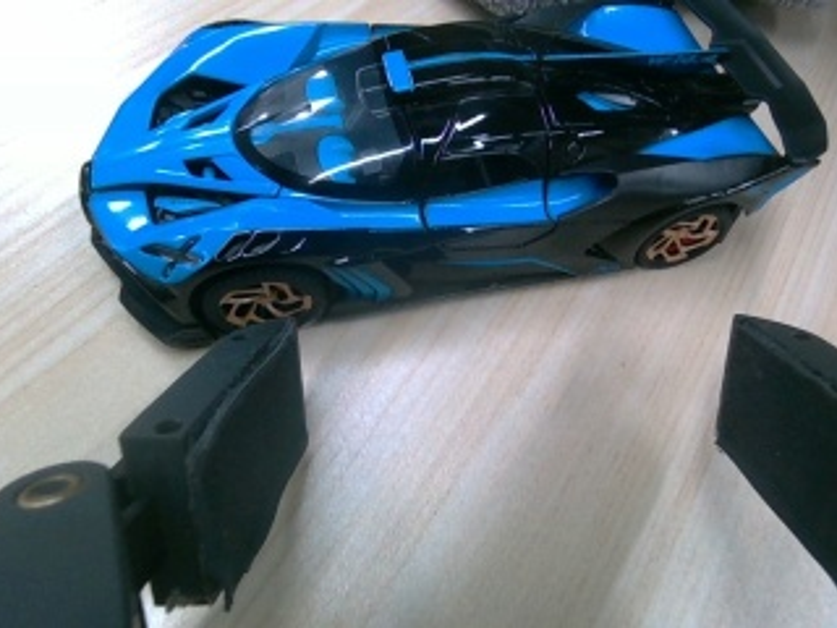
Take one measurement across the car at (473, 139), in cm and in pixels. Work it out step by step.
Real span ≈ 15.3 cm
Edges: (81, 204), (804, 85)
Span in pixels = √((804 − 81)² + (204 − 85)²) = 733 px
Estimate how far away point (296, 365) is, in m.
0.090
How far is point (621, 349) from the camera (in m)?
0.124
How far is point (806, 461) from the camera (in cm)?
6.5
